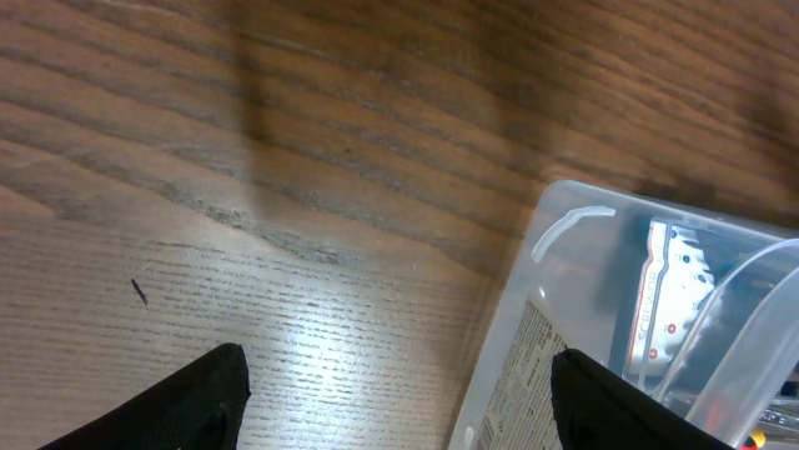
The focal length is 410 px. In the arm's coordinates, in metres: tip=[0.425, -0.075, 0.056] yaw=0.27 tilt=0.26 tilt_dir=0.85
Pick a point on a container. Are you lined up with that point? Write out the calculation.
Container: at (658, 280)
Where the gripper would land: (363, 261)
Offset right in the image ≈ 0.133 m
Offset up in the image ≈ -0.016 m
Image right, in the arm's axes = (cos(yaw), sin(yaw)) = (cos(0.27), sin(0.27)) = (0.964, 0.267)
Image up, in the arm's axes = (-sin(yaw), cos(yaw)) = (-0.267, 0.964)
Move = offset right * image right + offset up * image up = 0.133 * (0.964, 0.267) + (-0.016) * (-0.267, 0.964) = (0.132, 0.020) m
Goal = tip + move = (0.425, -0.075) + (0.132, 0.020) = (0.557, -0.055) m
Length of the move = sqrt(0.132^2 + 0.020^2) = 0.134 m
Lined up (within 0.02 m)? 0.134 >= 0.02, so no
